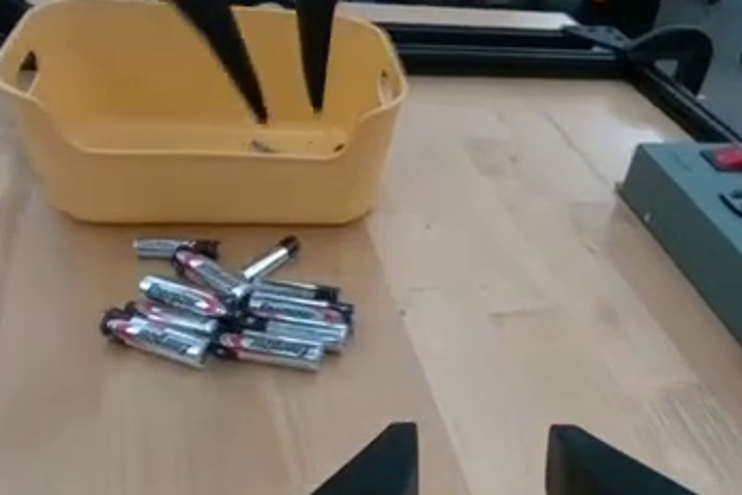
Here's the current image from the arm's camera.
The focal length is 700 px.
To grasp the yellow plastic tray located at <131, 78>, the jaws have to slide left.
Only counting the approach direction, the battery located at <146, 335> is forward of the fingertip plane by seven inches.
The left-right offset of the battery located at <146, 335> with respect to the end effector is five inches to the left.
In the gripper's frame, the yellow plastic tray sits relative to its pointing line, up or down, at two inches up.
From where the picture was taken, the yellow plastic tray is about seventeen inches away.
